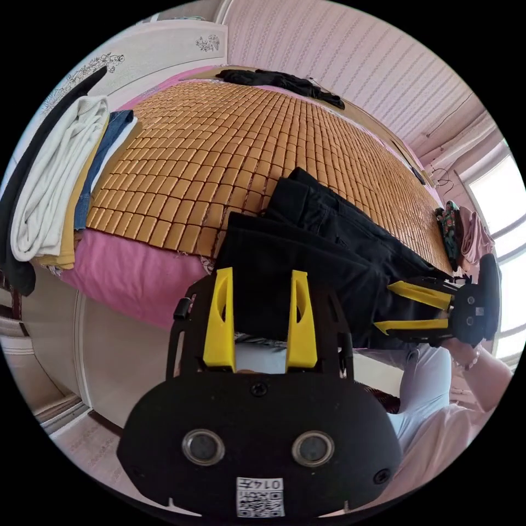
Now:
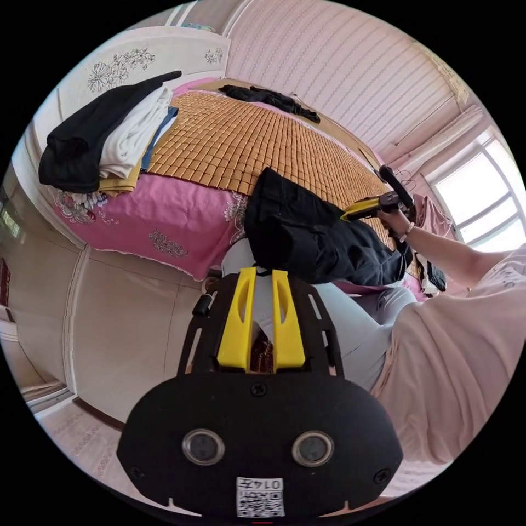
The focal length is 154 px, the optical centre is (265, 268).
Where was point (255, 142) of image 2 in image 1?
[256, 139]
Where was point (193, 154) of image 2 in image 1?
[148, 181]
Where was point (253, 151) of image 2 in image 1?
[250, 156]
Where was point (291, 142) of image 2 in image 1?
[313, 134]
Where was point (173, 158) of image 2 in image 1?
[120, 194]
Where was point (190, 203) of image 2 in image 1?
[139, 288]
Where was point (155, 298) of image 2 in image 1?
[157, 332]
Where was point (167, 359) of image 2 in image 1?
hidden
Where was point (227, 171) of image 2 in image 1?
[198, 208]
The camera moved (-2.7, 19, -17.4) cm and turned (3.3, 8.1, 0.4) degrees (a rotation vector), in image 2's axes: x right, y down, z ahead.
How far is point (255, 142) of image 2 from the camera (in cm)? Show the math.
Match in image 1: (256, 139)
Lens distortion: too large to triangulate
Depth ~ 47.0 cm
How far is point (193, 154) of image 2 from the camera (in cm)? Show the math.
Match in image 1: (148, 181)
Lens distortion: too large to triangulate
Depth ~ 35.5 cm
